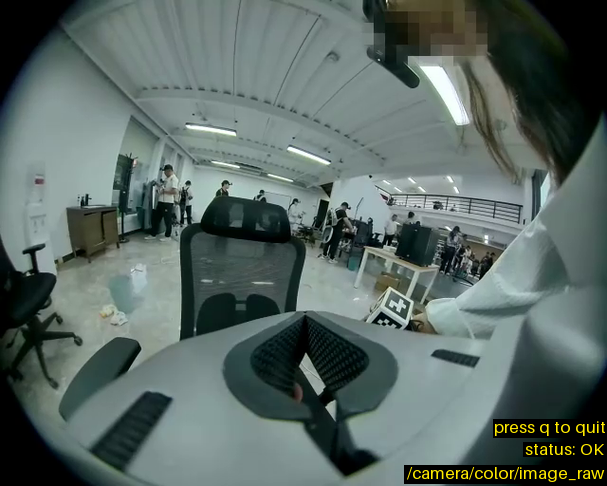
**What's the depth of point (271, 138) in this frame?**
11.0 ft

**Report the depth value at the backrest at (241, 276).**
1.8 ft

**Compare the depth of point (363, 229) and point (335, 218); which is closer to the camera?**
point (335, 218)

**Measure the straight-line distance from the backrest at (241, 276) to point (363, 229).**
13.8 ft

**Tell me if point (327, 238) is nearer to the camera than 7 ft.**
no

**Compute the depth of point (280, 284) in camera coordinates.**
1.9 ft

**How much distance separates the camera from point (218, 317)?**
1.5 ft

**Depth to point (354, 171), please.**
13.4 ft

